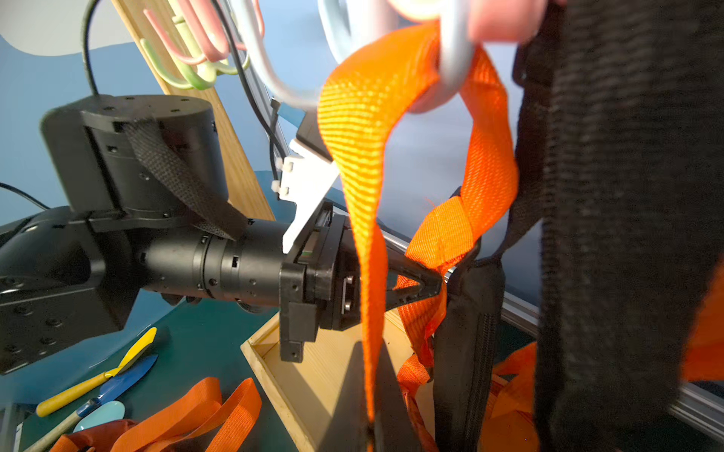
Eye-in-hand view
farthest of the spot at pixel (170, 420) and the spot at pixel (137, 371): spot at pixel (137, 371)
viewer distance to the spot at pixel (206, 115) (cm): 14.2
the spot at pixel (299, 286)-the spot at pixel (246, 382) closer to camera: spot at pixel (299, 286)
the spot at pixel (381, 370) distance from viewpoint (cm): 7.6
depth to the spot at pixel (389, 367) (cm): 7.7
